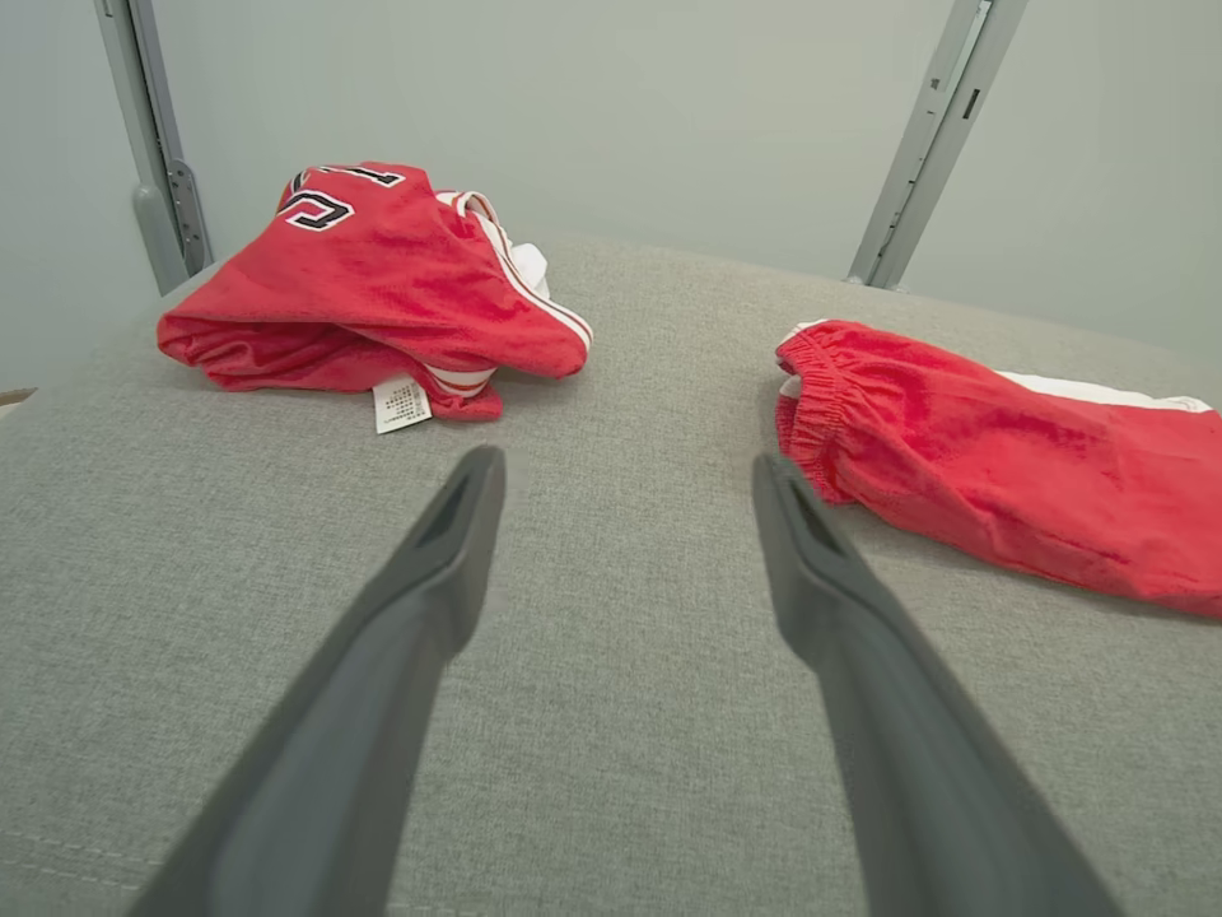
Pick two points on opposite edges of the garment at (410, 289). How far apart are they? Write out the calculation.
True size ≈ 16.4 cm
Edge pixels: (222, 266), (569, 309)
Size in pixels = √((569 − 222)² + (309 − 266)²) = 350 px
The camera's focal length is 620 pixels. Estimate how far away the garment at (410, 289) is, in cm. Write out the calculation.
Depth = focal length × true size ÷ size in pixels = 620 × 16.4 ÷ 350 = 29.1 cm
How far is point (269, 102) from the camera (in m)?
0.813
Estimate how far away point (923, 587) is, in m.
0.265
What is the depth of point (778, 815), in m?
0.203
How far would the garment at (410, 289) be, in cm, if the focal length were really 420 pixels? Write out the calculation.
Depth = focal length × true size ÷ size in pixels = 420 × 16.4 ÷ 350 = 19.7 cm
